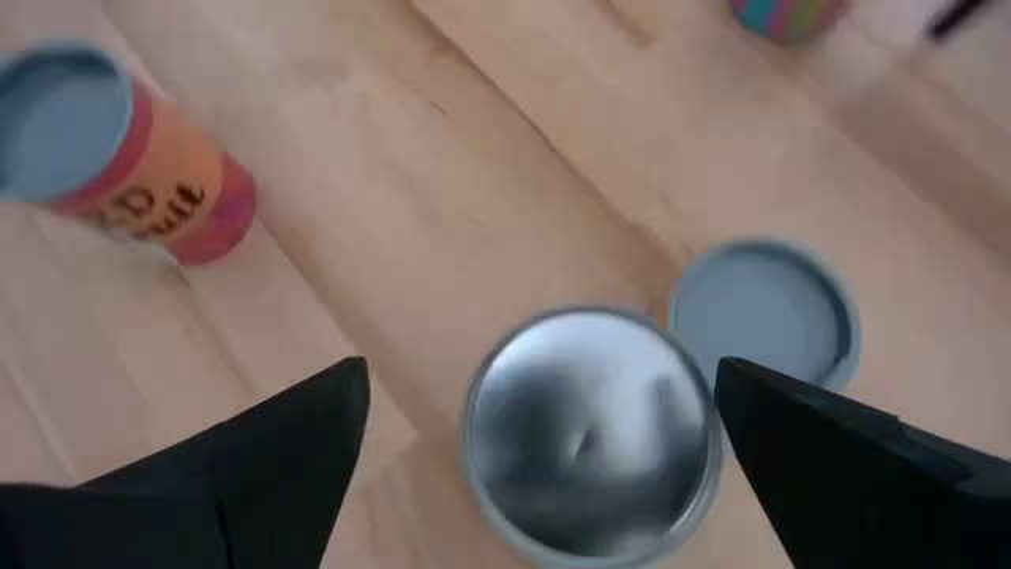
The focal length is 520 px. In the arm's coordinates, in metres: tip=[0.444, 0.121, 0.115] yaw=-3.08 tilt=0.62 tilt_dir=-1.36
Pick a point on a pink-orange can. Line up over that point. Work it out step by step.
Pink-orange can: at (95, 150)
Spot straight below the gripper: (556, 399)
Error right in the image ≈ -0.161 m
Error up in the image ≈ 0.082 m
Image right, in the arm's axes = (cos(yaw), sin(yaw)) = (cos(-3.08), sin(-3.08)) = (-0.998, -0.062)
Image up, in the arm's axes = (-sin(yaw), cos(yaw)) = (0.062, -0.998)
Move = error right · image right + error up · image up = -0.161 · (-0.998, -0.062) + 0.082 · (0.062, -0.998) = (0.166, -0.072) m
New position = tip + move = (0.444, 0.121) + (0.166, -0.072) = (0.610, 0.049) m
Distance to move = √(0.166² + (-0.072)²) = 0.181 m
Lined up before moving (within 0.02 m)? 0.181 ≥ 0.02, so no
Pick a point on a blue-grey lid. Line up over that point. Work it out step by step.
Blue-grey lid: at (762, 312)
Spot straight below the gripper: (556, 399)
Error right in the image ≈ 0.074 m
Error up in the image ≈ 0.028 m
Image right, in the arm's axes = (cos(yaw), sin(yaw)) = (cos(-3.08), sin(-3.08)) = (-0.998, -0.062)
Image up, in the arm's axes = (-sin(yaw), cos(yaw)) = (0.062, -0.998)
Move = error right · image right + error up · image up = 0.074 · (-0.998, -0.062) + 0.028 · (0.062, -0.998) = (-0.072, -0.033) m
New position = tip + move = (0.444, 0.121) + (-0.072, -0.033) = (0.372, 0.088) m
Distance to move = √((-0.072)² + (-0.033)²) = 0.079 m
Lined up before moving (within 0.02 m)? 0.079 ≥ 0.02, so no
